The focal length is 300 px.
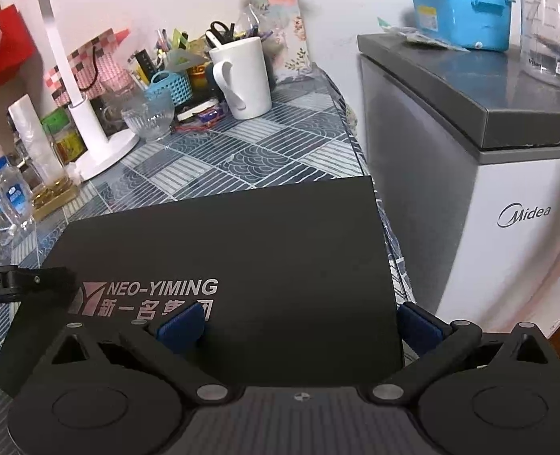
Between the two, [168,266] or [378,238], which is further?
[168,266]

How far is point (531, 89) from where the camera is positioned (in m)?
0.231

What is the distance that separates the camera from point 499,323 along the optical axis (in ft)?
1.536

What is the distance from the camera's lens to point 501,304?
0.415 meters

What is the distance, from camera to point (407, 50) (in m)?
0.388

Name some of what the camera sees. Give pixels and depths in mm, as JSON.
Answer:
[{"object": "freezer", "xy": [494, 205], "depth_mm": 273}, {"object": "black box", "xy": [230, 261], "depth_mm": 163}]

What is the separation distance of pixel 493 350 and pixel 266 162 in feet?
0.968

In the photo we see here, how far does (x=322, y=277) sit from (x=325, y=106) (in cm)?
35.2

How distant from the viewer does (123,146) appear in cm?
47.8

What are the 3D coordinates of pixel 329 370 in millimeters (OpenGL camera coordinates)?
(19, -57, -108)

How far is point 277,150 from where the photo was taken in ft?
1.141

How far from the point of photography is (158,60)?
1.542 ft

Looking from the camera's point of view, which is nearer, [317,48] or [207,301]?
[207,301]

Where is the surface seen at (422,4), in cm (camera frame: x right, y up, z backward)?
(27.0, 44.4, -41.7)

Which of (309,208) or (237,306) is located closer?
(237,306)

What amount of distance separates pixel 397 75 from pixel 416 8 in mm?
228

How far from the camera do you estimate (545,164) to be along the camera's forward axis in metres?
0.229

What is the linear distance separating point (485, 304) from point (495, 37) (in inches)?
18.81
